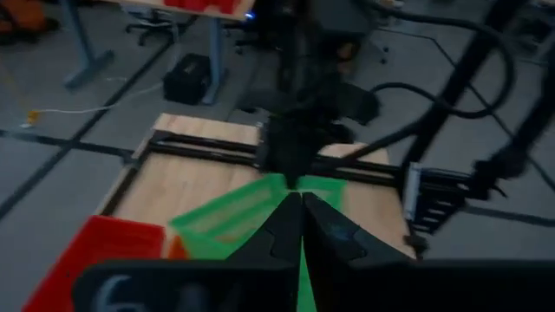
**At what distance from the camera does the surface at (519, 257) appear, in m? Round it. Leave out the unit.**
1.7

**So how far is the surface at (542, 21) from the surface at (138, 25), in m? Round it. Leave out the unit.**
6.3

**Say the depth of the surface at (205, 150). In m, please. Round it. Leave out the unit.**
0.8

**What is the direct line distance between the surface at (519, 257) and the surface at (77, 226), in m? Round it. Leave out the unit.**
2.6

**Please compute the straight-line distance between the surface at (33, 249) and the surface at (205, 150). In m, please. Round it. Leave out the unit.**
1.3

